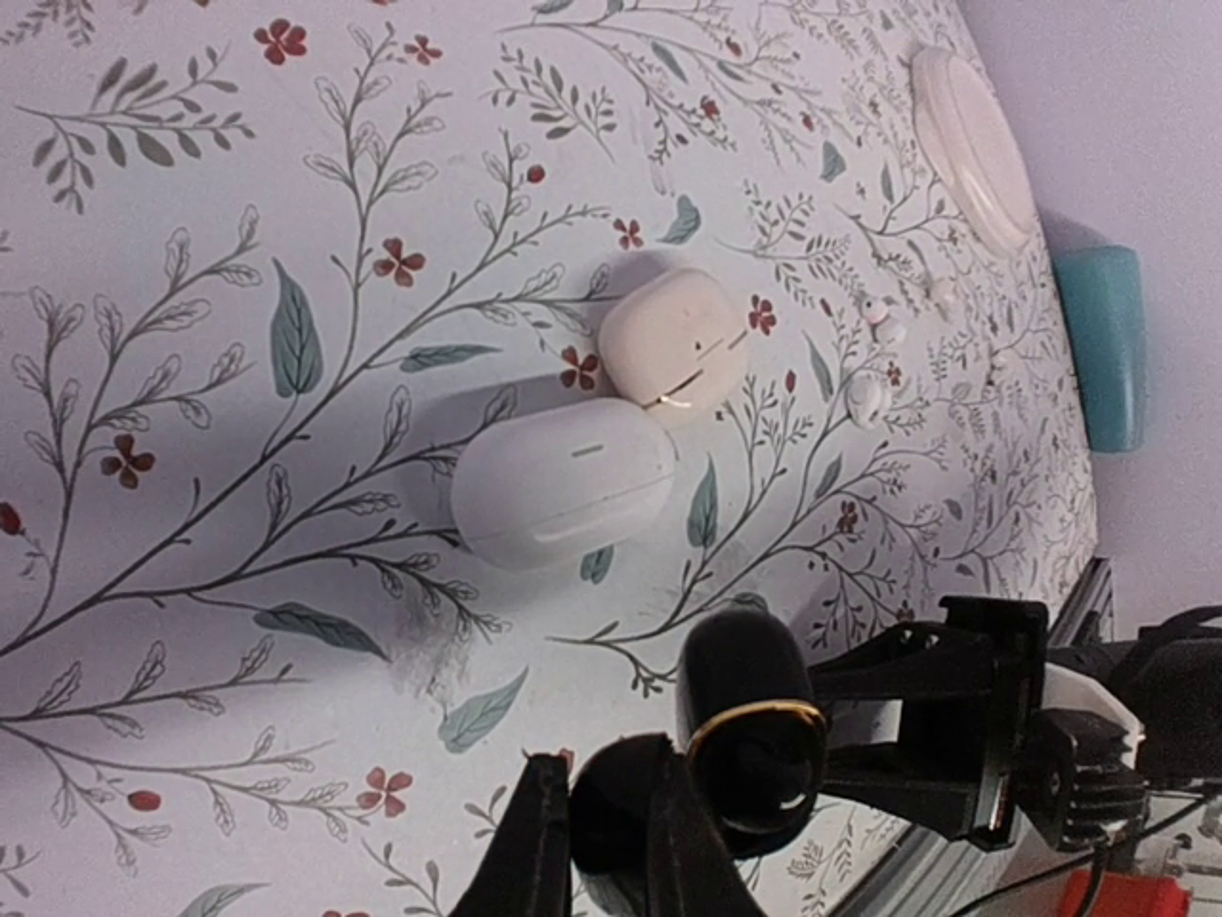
the charging case located at column 554, row 486 est. width - 1.5 inches
the charging case located at column 554, row 486 camera depth - 6.3 inches
